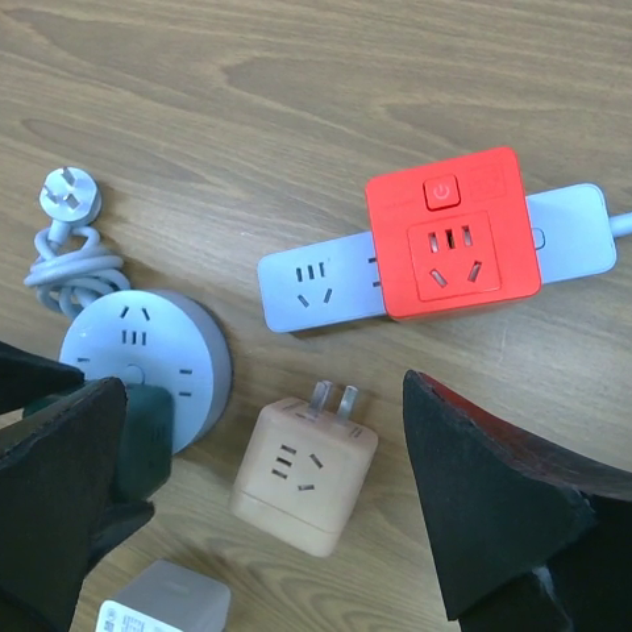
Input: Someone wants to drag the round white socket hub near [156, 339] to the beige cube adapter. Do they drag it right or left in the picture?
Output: right
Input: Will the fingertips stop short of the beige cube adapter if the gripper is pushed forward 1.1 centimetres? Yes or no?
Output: yes
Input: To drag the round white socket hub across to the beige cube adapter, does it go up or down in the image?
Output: down
